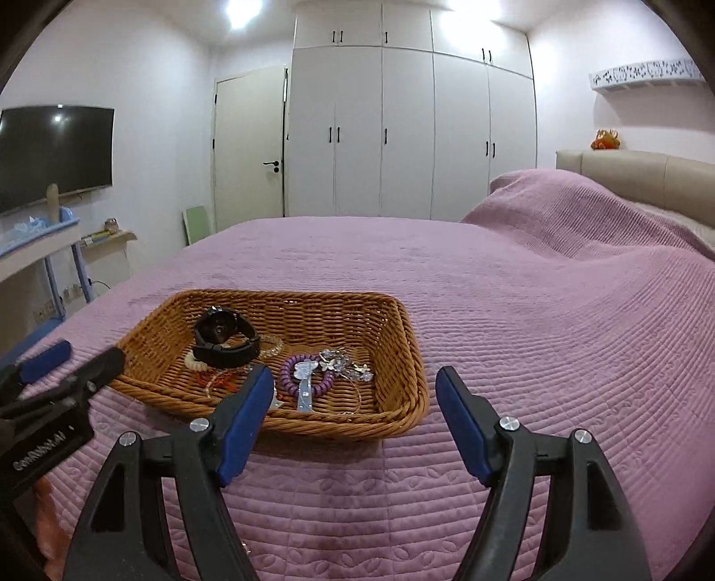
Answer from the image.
depth to point (457,273):
0.59m.
point (243,111) depth from viewpoint:
2.09m.
depth of point (324,328):
0.31m.
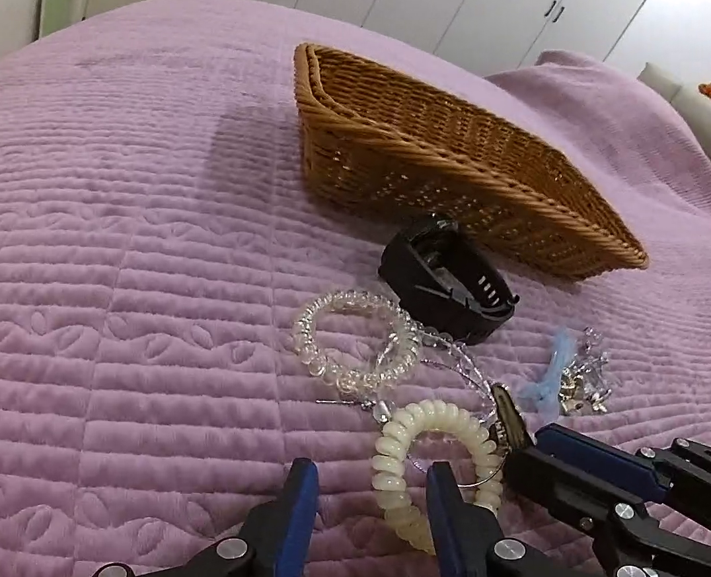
depth to point (171,381):
0.13m.
point (386,255) depth from viewpoint:
0.20m.
depth of point (335,342):
0.16m.
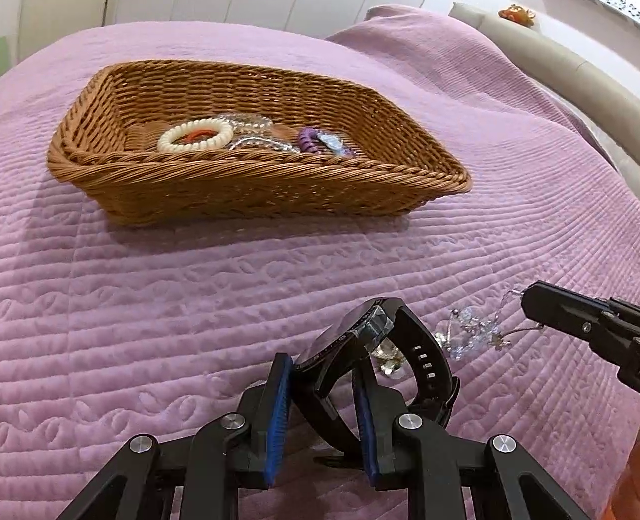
depth to point (441,183):
0.20m.
point (399,261) depth from viewpoint:
0.22m.
depth of point (88,288):
0.13m.
